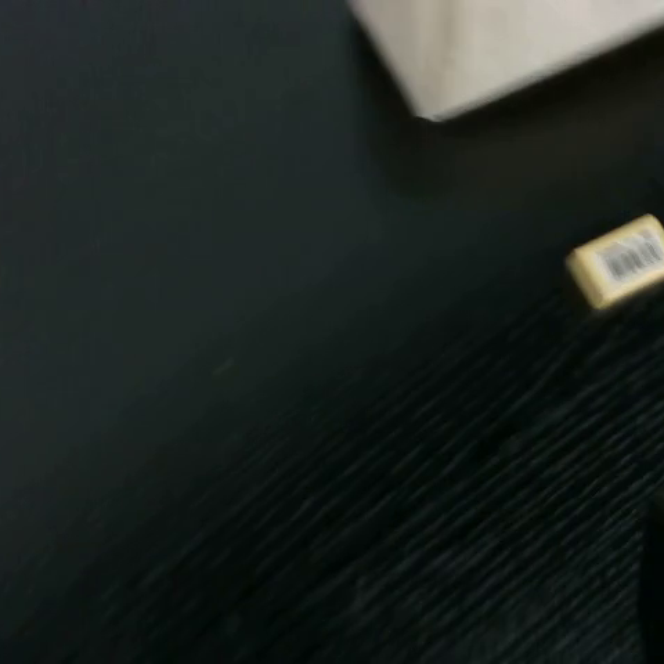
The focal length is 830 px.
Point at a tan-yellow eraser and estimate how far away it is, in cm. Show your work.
Location: (635, 256)
Endpoints: (611, 233), (638, 290)
Size in the image = sqrt((638 - 611)^2 + (290 - 233)^2) = 63 px
Physical size: about 2.4 cm
Depth = focal length * physical size / size in the image = 830 * 2.4 / 63 = 31.6 cm
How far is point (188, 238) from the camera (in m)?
0.315
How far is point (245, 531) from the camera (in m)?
0.285
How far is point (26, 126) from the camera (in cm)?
32.4
